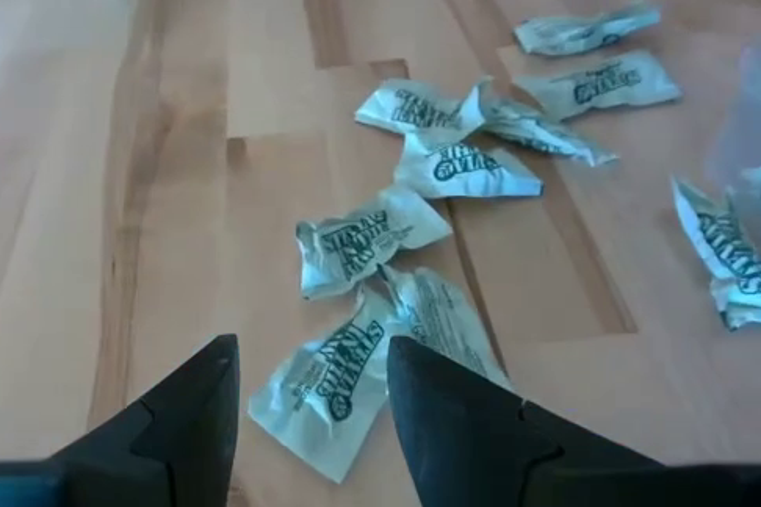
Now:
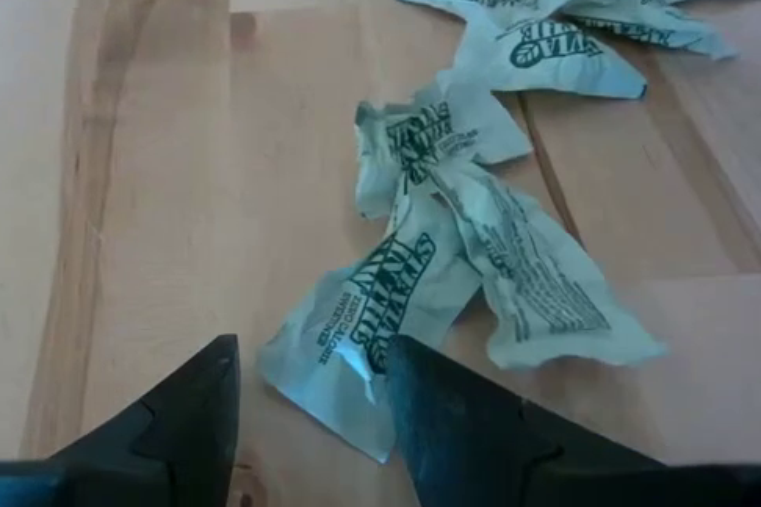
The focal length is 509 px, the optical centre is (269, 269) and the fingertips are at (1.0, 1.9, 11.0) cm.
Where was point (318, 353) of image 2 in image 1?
[293, 402]
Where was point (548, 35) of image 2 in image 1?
[459, 155]
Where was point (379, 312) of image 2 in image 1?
[338, 374]
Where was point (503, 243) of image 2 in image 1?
[423, 319]
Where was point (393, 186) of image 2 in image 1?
[334, 279]
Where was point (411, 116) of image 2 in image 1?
[348, 224]
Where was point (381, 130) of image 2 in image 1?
[316, 238]
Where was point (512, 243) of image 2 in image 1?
[432, 319]
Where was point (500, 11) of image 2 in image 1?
[431, 132]
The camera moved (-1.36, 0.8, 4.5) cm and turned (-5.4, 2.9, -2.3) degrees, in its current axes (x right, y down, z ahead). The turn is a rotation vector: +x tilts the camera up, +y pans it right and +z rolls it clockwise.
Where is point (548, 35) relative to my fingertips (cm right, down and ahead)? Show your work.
In image 1: (459, 155)
Lens distortion: small
Without the rotation = (459, 155) rotated by (5.4, -2.9, 2.3) degrees = (440, 113)
Shift in x = 440 - 548 = -108 px
Pixels from centre = 440 - 269 = 171 px
Depth = (focal length * move right - pixels from centre * move ahead) / shift = (509 * (-1.36) - 171 * 4.5) / (-108) = (-692.24 - 769.5) / (-108) = -1461.74 / (-108) = 13.5 cm
Right of the camera = (x - centre x) * depth / focal length = (548 - 269) * 13.5 / 509 = 7.4 cm
Down from the camera = (y - centre y) * depth / focal length = (35 - 269) * 13.5 / 509 = -6.2 cm
From the fingertips = (right, down, depth) - fingertips = (7.4, -6.2, 13.5) - (1.0, 1.9, 11.0) = (6.4, -8.1, 2.5) cm
Between the fingers? no
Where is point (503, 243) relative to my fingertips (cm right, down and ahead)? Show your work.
In image 1: (423, 319)
Lens distortion: small
Without the rotation = (423, 319) rotated by (5.4, -2.9, 2.3) degrees = (393, 276)
Shift in x = 393 - 503 = -110 px
Pixels from centre = 393 - 269 = 124 px
Depth = (focal length * move right - pixels from centre * move ahead) / shift = (509 * (-1.36) - 124 * 4.5) / (-110) = (-692.24 - 558) / (-110) = -1250.24 / (-110) = 11.4 cm
Right of the camera = (x - centre x) * depth / focal length = (503 - 269) * 11.4 / 509 = 5.2 cm
Down from the camera = (y - centre y) * depth / focal length = (243 - 269) * 11.4 / 509 = -0.6 cm
From the fingertips = (right, down, depth) - fingertips = (5.2, -0.6, 11.4) - (1.0, 1.9, 11.0) = (4.2, -2.5, 0.4) cm
Between the fingers? no
